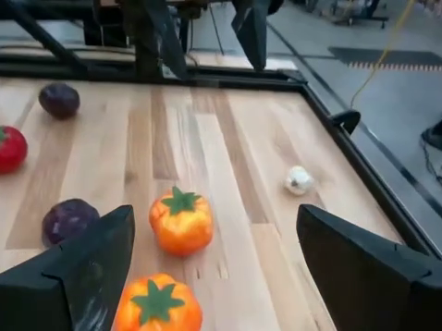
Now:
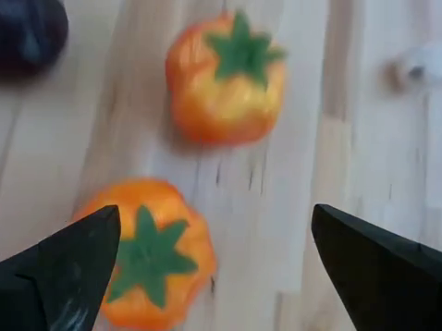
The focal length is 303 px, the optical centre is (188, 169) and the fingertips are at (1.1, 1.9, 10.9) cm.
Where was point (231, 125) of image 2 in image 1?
[187, 234]
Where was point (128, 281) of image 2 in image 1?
[148, 315]
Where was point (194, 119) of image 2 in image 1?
[168, 238]
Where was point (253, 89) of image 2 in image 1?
[190, 214]
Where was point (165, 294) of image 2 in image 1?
[170, 318]
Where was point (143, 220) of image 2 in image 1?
[151, 285]
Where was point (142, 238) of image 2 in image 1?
[152, 294]
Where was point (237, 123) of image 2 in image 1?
[189, 232]
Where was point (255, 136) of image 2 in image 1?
[204, 239]
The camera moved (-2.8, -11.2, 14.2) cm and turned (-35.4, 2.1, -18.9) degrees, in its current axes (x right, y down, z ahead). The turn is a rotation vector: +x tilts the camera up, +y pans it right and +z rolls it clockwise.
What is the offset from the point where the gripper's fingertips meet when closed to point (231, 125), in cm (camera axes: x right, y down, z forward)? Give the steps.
In image 1: (187, 234)
Lens distortion: small
Corrected for the turn = (187, 234) rotated by (35.4, -2.1, 18.9) degrees = (186, 36)
Parallax in y = 36 - 125 = -89 px
Pixels from centre = 36 - 169 = -133 px
Depth = (focal length * move down - pixels from centre * move ahead) / parallax = (303 * (-11.2) - (-133) * 14.2) / (-89) = (-3393.6 - (-1888.6)) / (-89) = -1505 / (-89) = 16.9 cm
Right of the camera = (x - centre x) * depth / focal length = (231 - 188) * 16.9 / 303 = 2.4 cm
Down from the camera = (y - centre y) * depth / focal length = (125 - 169) * 16.9 / 303 = -2.5 cm
From the fingertips = (right, down, depth) - fingertips = (2.4, -2.5, 16.9) - (1.1, 1.9, 10.9) = (1.3, -4.4, 6.0) cm
Between the fingers? no
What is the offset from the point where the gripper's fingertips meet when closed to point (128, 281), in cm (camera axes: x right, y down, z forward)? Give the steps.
In image 1: (148, 315)
Lens distortion: small
Corrected for the turn = (148, 315) rotated by (35.4, -2.1, 18.9) degrees = (128, 100)
Parallax in y = 100 - 281 = -181 px
Pixels from centre = 100 - 169 = -69 px
Depth = (focal length * move down - pixels from centre * move ahead) / parallax = (303 * (-11.2) - (-69) * 14.2) / (-181) = (-3393.6 - (-979.8)) / (-181) = -2413.8 / (-181) = 13.3 cm
Right of the camera = (x - centre x) * depth / focal length = (128 - 188) * 13.3 / 303 = -2.6 cm
Down from the camera = (y - centre y) * depth / focal length = (281 - 169) * 13.3 / 303 = 4.9 cm
From the fingertips = (right, down, depth) - fingertips = (-2.6, 4.9, 13.3) - (1.1, 1.9, 10.9) = (-3.7, 3.0, 2.4) cm
Between the fingers? no
